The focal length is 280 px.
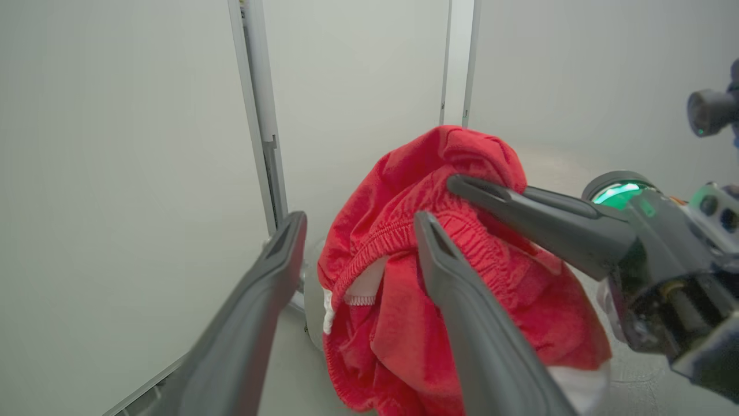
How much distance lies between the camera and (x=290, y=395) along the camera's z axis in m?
0.61

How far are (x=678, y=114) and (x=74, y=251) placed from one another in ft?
4.85

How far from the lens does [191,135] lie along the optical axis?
0.53 meters

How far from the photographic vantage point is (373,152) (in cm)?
103.0

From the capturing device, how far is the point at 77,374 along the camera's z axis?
453 millimetres

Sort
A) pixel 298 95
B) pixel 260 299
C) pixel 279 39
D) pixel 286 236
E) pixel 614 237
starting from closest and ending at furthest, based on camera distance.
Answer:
pixel 260 299, pixel 286 236, pixel 614 237, pixel 279 39, pixel 298 95

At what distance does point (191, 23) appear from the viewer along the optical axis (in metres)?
0.48

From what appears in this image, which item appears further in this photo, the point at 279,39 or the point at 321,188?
the point at 321,188

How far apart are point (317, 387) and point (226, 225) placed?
41.9 cm

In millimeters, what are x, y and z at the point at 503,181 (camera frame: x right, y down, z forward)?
(66, -9, 139)

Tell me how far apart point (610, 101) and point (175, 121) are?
1.22 m

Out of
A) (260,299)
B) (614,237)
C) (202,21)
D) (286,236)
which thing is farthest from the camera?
(202,21)

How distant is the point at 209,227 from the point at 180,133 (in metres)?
0.20

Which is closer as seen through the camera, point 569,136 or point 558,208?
point 558,208

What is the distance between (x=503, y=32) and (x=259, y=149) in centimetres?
97.4

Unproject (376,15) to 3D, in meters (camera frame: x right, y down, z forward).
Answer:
(0.023, -0.574, 0.868)

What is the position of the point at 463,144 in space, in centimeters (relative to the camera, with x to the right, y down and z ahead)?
(4.8, -2.8, 14.3)

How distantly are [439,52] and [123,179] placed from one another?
4.014 ft

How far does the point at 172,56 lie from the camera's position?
1.556 feet

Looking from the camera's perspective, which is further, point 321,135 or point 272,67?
point 321,135

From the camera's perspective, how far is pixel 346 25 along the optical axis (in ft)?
2.55

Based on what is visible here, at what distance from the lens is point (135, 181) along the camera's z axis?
0.47 metres

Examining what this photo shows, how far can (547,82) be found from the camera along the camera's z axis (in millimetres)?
993
